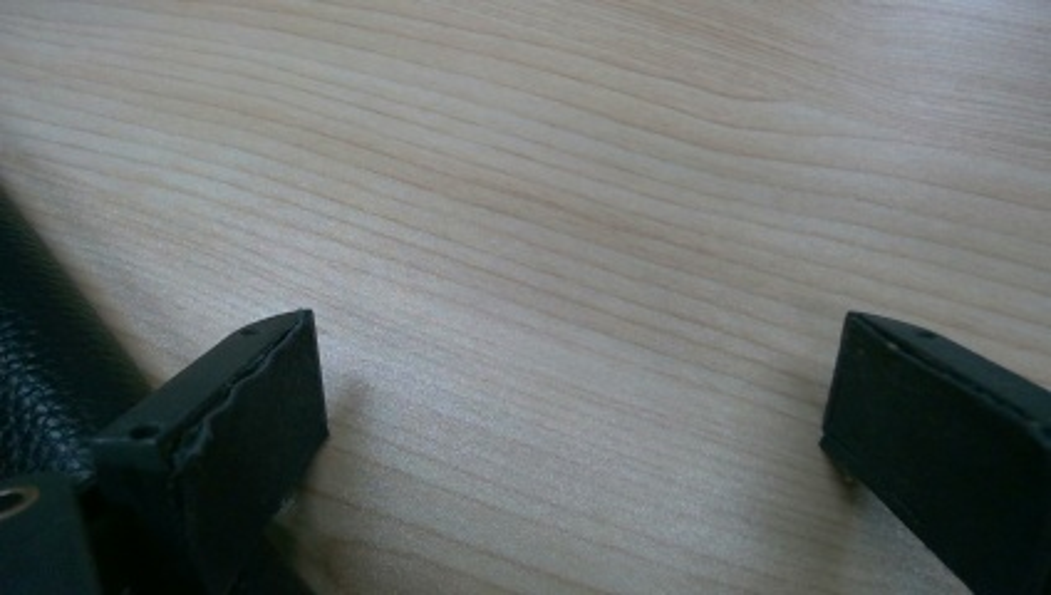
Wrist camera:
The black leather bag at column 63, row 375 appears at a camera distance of 8.9 cm.
